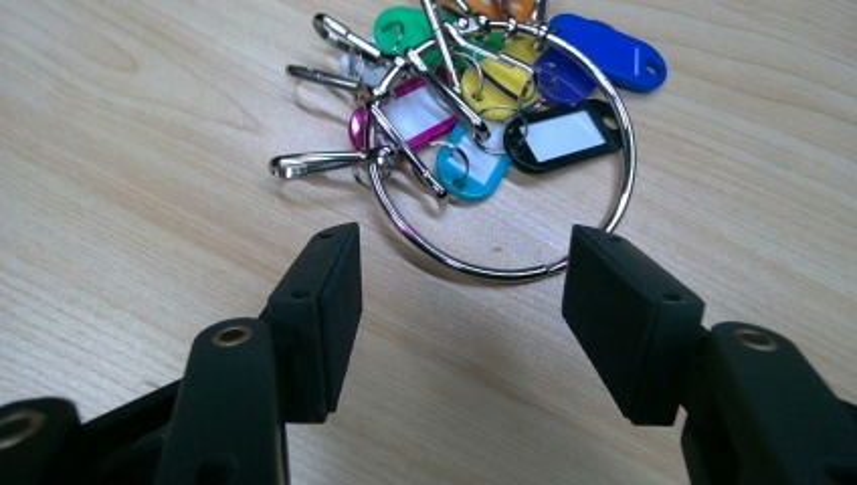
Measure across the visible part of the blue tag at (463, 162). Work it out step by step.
Physical size ≈ 2.4 cm
Edge pixels: (436, 164), (509, 159)
Size in pixels = √((509 − 436)² + (164 − 159)²) = 73 px
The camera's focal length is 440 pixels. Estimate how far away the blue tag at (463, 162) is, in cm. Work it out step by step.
Distance = focal length × physical size / size in pixels = 440 × 2.4 / 73 = 14.5 cm
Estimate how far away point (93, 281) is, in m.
0.123
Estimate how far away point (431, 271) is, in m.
0.132
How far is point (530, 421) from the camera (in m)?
0.121
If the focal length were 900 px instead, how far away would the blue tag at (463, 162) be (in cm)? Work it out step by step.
Distance = focal length × physical size / size in pixels = 900 × 2.4 / 73 = 29.6 cm
